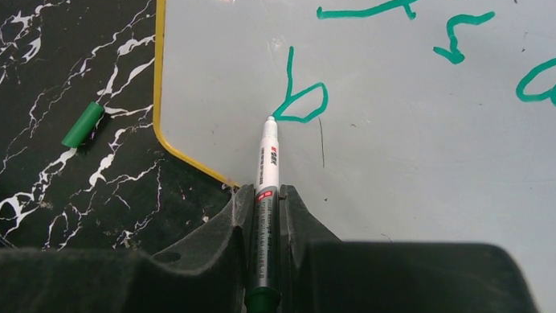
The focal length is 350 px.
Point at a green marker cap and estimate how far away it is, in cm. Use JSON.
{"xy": [89, 118], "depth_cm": 28.6}
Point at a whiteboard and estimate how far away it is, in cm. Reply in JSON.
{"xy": [463, 125], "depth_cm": 16.4}
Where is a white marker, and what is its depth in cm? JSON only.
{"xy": [262, 295], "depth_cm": 9.5}
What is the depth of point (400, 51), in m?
0.159
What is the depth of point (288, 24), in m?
0.174
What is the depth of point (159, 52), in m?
0.217
